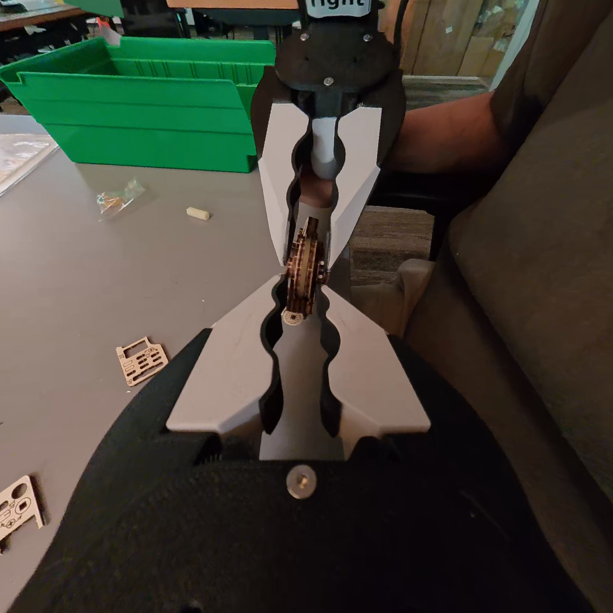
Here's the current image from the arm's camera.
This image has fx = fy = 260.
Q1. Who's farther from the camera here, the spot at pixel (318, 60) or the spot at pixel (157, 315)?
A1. the spot at pixel (157, 315)

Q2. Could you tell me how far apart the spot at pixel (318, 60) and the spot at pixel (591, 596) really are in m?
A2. about 0.283m

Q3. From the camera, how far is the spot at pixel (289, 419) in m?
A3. about 0.168m

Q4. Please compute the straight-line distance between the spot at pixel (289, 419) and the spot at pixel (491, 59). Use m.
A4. about 4.635m

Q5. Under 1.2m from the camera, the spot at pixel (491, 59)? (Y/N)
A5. N

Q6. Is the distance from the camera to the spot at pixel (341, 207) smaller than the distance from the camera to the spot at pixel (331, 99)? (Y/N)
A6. Y

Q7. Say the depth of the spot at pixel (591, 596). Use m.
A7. about 0.093m

